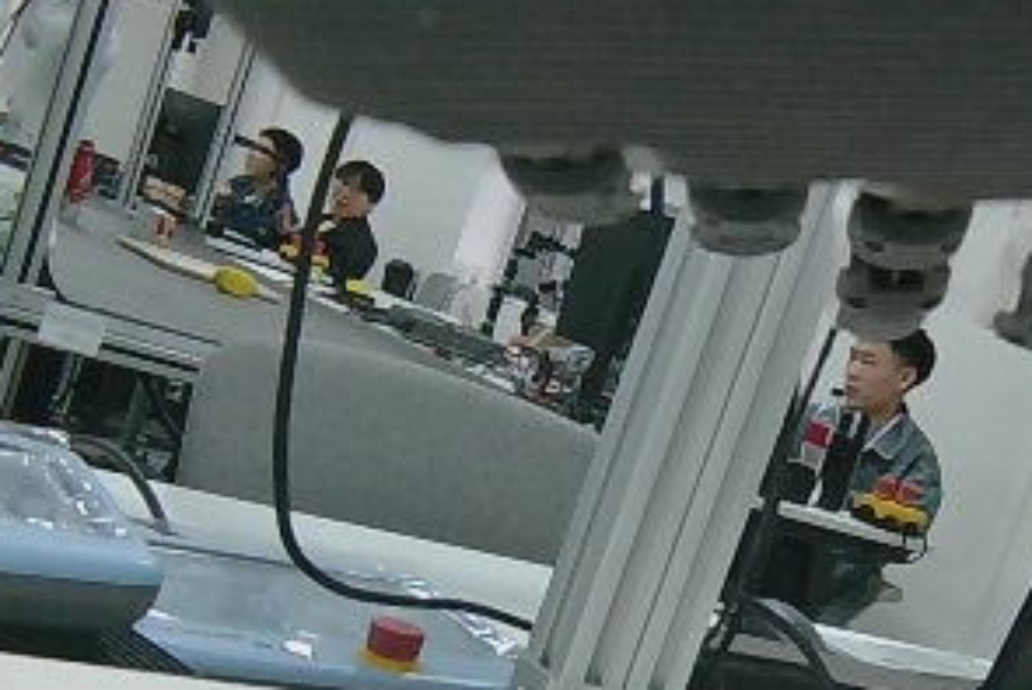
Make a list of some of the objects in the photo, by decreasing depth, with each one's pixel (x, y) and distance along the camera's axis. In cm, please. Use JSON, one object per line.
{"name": "gray office chair", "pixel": [393, 439], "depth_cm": 142.1}
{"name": "red emergency stop button", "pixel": [393, 642], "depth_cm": 82.1}

